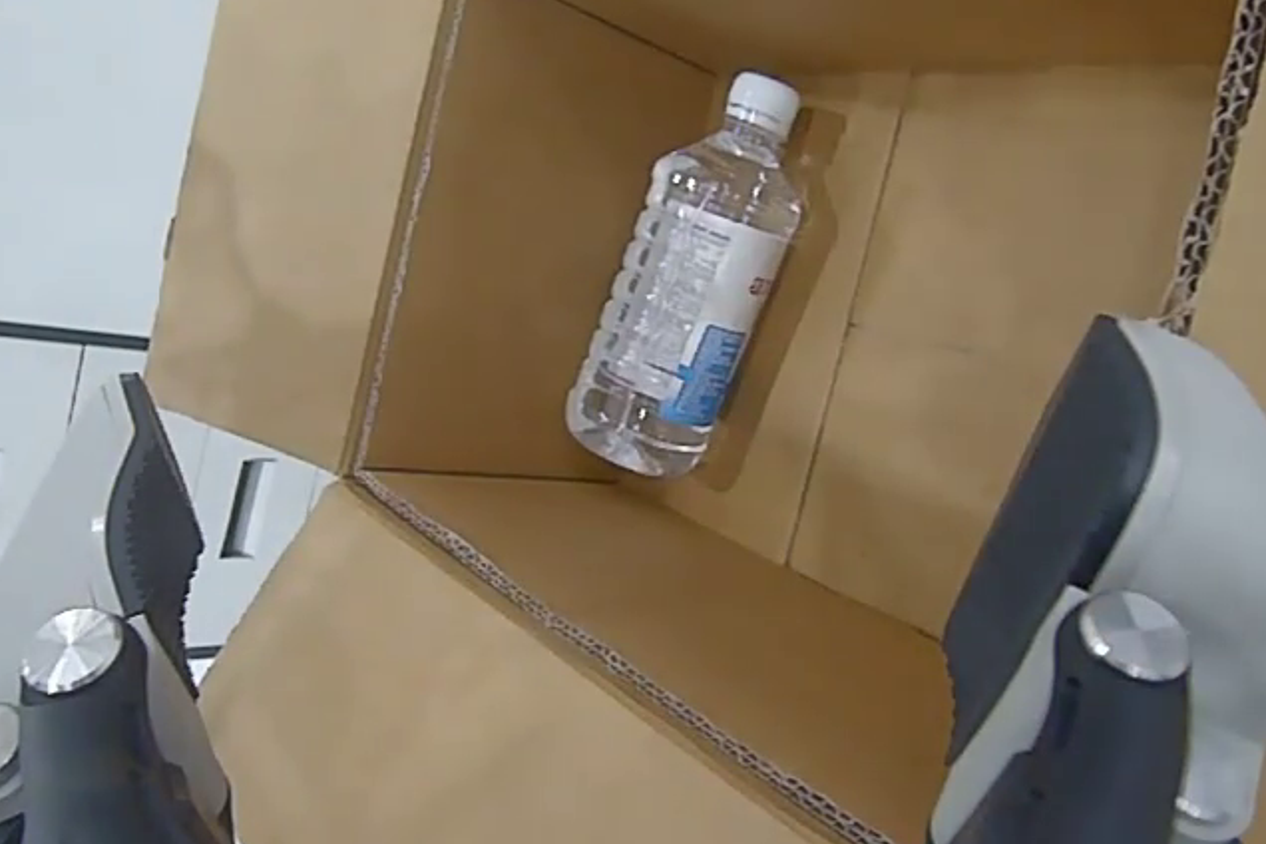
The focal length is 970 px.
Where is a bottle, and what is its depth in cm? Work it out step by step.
Pixel: (715, 229)
Edges: (615, 462), (775, 80)
Size in the image = sqrt((775 - 615)**2 + (462 - 80)**2) = 414 px
True size ~ 18.0 cm
Depth = focal length * true size / size in the image = 970 * 18.0 / 414 = 42.2 cm
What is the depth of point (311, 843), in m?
0.323
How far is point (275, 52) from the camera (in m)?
0.434
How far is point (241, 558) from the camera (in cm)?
99.9
